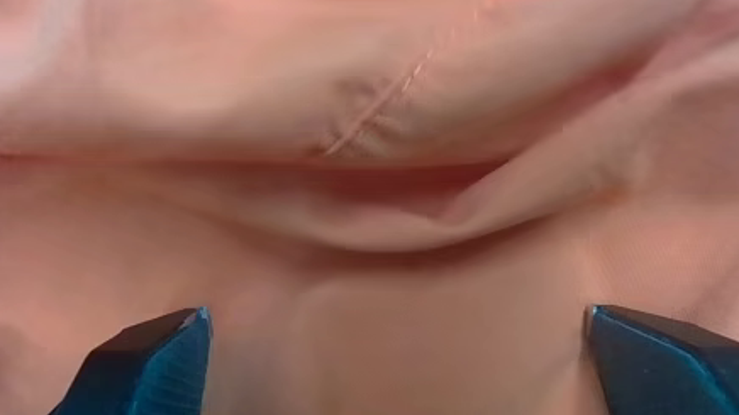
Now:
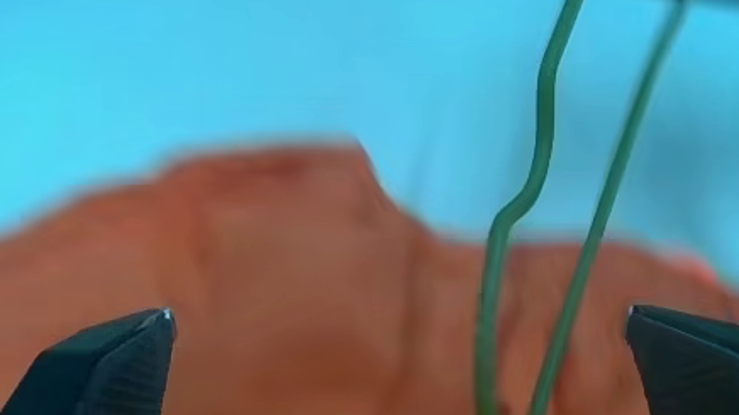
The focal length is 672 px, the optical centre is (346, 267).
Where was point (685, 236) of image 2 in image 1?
out of view
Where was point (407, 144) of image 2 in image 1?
out of view
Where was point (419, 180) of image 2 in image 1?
out of view
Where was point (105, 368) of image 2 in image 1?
on the gripper
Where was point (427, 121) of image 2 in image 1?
out of view
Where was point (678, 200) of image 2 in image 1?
out of view
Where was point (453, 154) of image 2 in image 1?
out of view
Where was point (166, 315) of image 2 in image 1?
on the gripper
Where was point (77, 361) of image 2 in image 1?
on the gripper
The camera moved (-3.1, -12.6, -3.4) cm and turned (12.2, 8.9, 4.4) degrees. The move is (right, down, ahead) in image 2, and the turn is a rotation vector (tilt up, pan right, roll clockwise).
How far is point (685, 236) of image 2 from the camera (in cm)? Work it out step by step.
Same point in image 1: out of view, so can't triangulate
Depth: about 30.2 cm
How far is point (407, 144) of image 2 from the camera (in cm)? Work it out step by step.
Same point in image 1: out of view, so can't triangulate
Depth: about 33.3 cm
